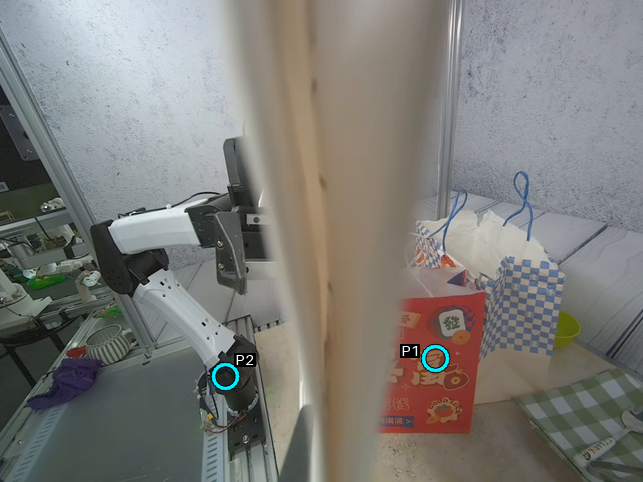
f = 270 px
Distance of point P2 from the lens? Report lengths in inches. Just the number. 18.9
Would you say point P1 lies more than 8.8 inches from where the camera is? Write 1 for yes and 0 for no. 1
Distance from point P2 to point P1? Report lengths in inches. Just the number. 14.4
